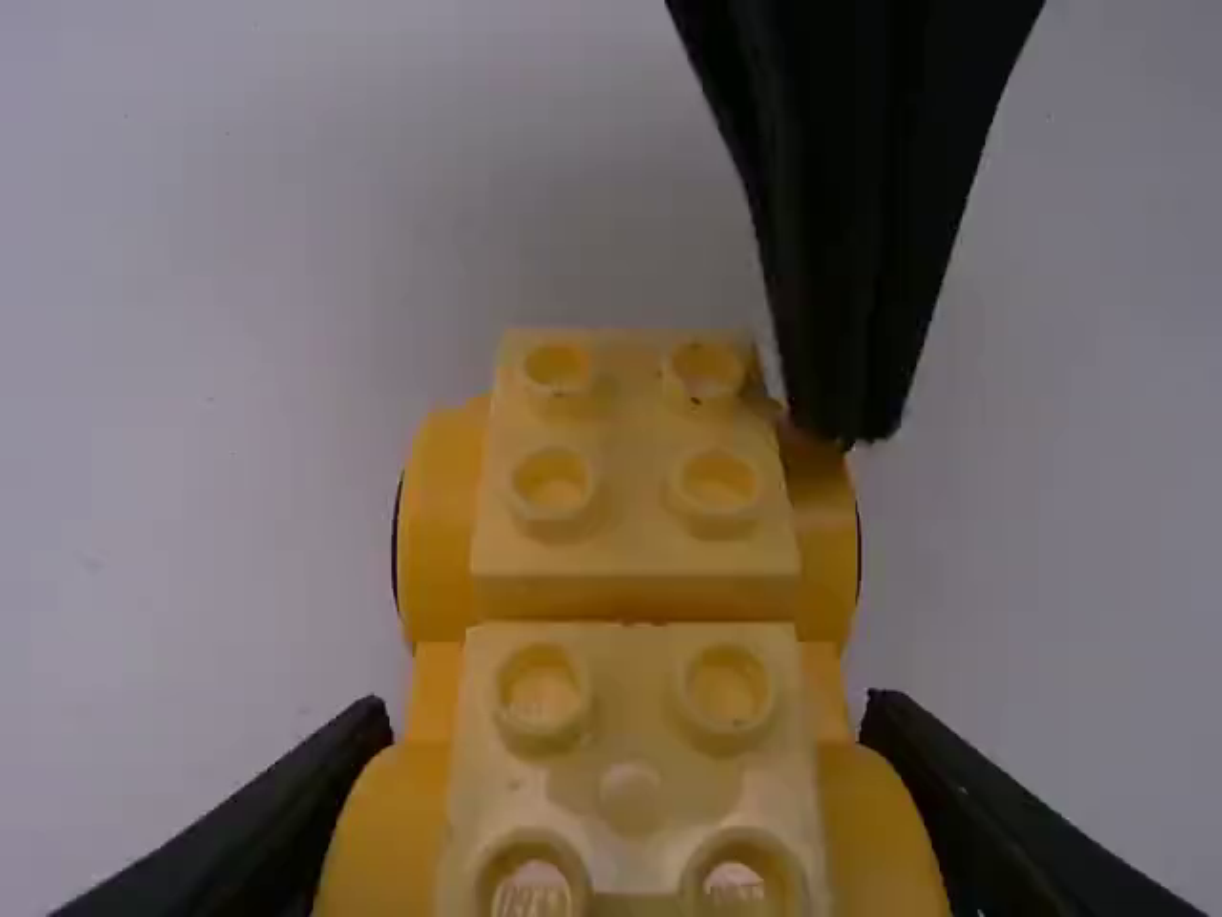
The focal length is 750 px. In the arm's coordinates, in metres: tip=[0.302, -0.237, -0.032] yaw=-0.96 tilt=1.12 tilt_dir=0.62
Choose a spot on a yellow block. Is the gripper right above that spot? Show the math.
Yellow block: at (634, 763)
Going straight down, the gripper lands at: (631, 736)
Error right in the image ≈ 0.001 m
Error up in the image ≈ -0.011 m
Image right, in the arm's axes = (cos(yaw), sin(yaw)) = (cos(-0.96), sin(-0.96)) = (0.574, -0.819)
Image up, in the arm's axes = (-sin(yaw), cos(yaw)) = (0.819, 0.574)
Move = error right · image right + error up · image up = 0.001 · (0.574, -0.819) + (-0.011) · (0.819, 0.574) = (-0.008, -0.007) m
Target = tip + move = (0.302, -0.237) + (-0.008, -0.007) = (0.294, -0.244) m
Length of the move = √((-0.008)² + (-0.007)²) = 0.011 m
Lined up (within 0.02 m)? 0.011 < 0.02, so yes
